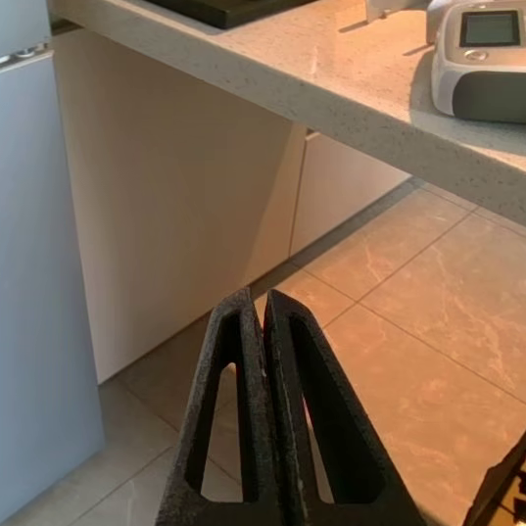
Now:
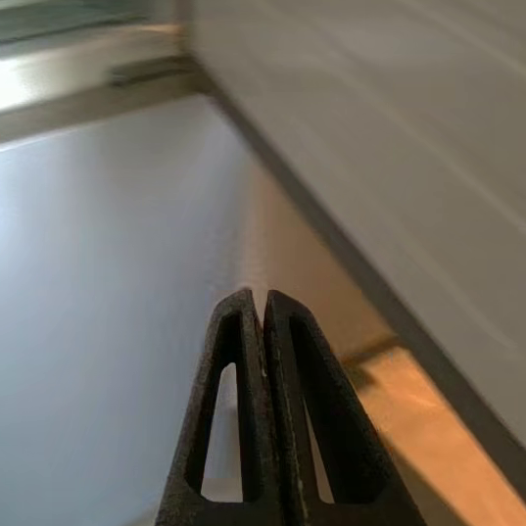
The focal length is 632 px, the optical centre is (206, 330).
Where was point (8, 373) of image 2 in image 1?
out of view
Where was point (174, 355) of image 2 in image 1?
[31, 328]
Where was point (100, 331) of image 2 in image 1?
out of view
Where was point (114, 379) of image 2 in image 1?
out of view
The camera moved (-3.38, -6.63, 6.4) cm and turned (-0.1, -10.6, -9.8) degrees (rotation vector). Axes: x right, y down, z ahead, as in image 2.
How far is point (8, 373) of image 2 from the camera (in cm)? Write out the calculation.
Same point in image 1: out of view, so can't triangulate
Depth by eye ≈ 73.3 cm
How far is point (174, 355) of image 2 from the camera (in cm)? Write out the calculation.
Same point in image 1: (31, 328)
Lens distortion: small
Corrected for the turn = (31, 328) rotated by (0.1, 10.6, 9.8) degrees = (154, 308)
Shift in y = 308 - 355 = -47 px
Pixels from centre = 308 - 330 = -22 px
Depth = (focal length * move down - pixels from centre * move ahead) / shift = (632 * (-6.63) - (-22) * 6.4) / (-47) = (-4190.16 - (-140.8)) / (-47) = -4049.36 / (-47) = 86.2 cm
